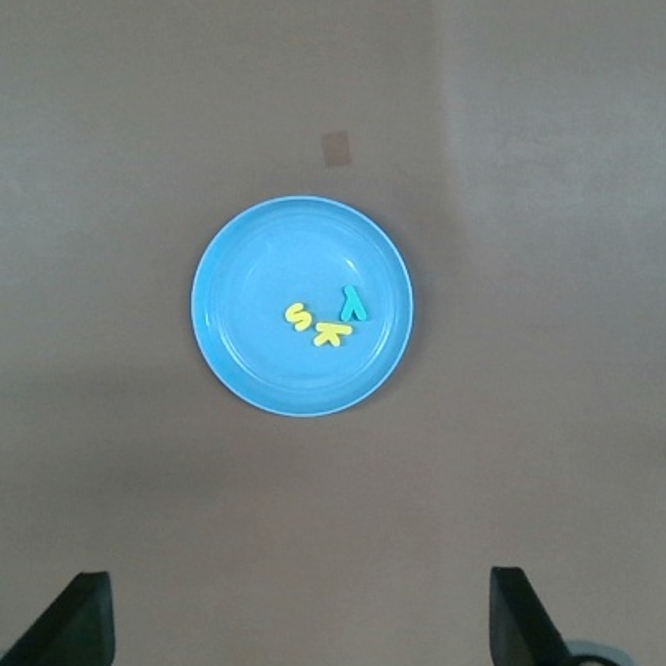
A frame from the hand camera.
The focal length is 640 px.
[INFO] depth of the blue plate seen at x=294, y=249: 0.582 m
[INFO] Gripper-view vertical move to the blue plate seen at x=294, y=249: up
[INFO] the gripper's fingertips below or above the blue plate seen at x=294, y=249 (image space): below
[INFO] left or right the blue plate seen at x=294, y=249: left
